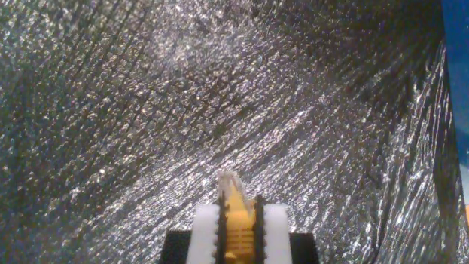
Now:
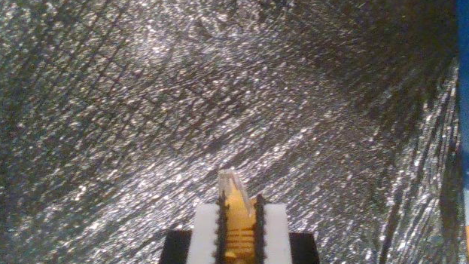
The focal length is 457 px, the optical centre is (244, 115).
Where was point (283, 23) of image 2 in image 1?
[274, 16]
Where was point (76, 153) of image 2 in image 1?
[95, 141]
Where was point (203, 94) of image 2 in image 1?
[205, 84]
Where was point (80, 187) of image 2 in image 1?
[100, 171]
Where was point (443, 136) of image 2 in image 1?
[434, 115]
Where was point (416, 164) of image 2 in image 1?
[409, 141]
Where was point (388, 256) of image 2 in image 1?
[387, 228]
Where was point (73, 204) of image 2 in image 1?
[94, 186]
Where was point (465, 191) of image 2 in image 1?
[462, 168]
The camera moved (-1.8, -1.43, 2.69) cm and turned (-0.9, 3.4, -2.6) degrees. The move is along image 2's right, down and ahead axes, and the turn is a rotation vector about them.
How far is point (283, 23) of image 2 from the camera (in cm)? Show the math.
Match in image 1: (274, 16)
Lens distortion: small
Corrected for the turn = (274, 16) rotated by (0.9, -3.4, 2.6) degrees = (252, 10)
Shift in x = 252 - 283 = -31 px
Pixels from centre = 252 - 244 = 8 px
Depth = (focal length × move right - pixels from centre × move ahead) / shift = (457 × (-1.8) - 8 × 2.69) / (-31) = (-822.6 - 21.52) / (-31) = -844.12 / (-31) = 27.2 cm
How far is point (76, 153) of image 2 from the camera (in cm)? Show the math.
Match in image 1: (95, 141)
Lens distortion: small
Corrected for the turn = (95, 141) rotated by (0.9, -3.4, 2.6) degrees = (64, 127)
Shift in y = 127 - 153 = -26 px
Pixels from centre = 127 - 115 = 12 px
Depth = (focal length × move down - pixels from centre × move ahead) / shift = (457 × (-1.43) - 12 × 2.69) / (-26) = (-653.51 - 32.28) / (-26) = -685.79 / (-26) = 26.4 cm
